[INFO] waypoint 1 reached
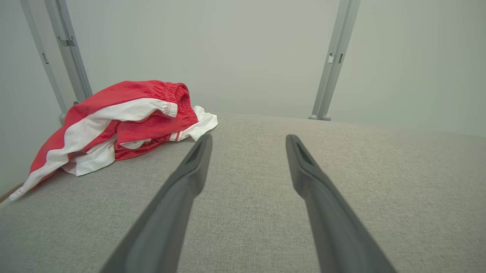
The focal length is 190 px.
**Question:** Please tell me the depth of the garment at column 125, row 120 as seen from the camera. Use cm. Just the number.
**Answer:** 26.2

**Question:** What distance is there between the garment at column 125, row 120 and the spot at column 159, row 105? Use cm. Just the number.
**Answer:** 5.0

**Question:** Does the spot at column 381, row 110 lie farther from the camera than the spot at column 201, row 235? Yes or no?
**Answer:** Yes.

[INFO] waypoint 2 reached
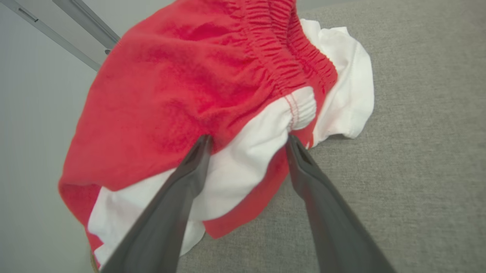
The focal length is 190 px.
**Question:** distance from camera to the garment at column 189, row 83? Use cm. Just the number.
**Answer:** 9.9

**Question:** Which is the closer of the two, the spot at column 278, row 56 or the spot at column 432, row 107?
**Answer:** spot at column 278, row 56

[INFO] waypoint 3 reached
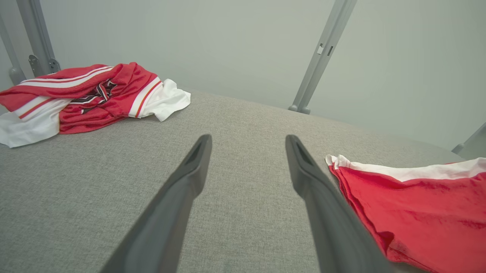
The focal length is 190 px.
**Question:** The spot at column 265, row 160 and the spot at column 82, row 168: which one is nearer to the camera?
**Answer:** spot at column 82, row 168

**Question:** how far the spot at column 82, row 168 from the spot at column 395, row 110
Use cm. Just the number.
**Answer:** 103.6

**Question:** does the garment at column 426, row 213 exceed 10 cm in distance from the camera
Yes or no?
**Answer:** Yes.

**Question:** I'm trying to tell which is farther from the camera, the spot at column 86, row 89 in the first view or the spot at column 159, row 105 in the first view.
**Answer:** spot at column 86, row 89 in the first view

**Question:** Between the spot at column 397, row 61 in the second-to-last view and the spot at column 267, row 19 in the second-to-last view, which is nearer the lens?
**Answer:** spot at column 267, row 19 in the second-to-last view

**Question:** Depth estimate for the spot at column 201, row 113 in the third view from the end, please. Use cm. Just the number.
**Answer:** 40.2

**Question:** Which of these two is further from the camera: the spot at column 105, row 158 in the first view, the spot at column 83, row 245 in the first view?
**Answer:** spot at column 105, row 158 in the first view

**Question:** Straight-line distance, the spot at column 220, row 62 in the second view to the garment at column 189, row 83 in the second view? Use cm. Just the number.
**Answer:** 2.1

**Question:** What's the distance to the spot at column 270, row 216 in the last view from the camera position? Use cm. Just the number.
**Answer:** 20.7

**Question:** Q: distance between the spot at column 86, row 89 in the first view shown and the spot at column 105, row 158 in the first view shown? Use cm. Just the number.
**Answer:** 65.2

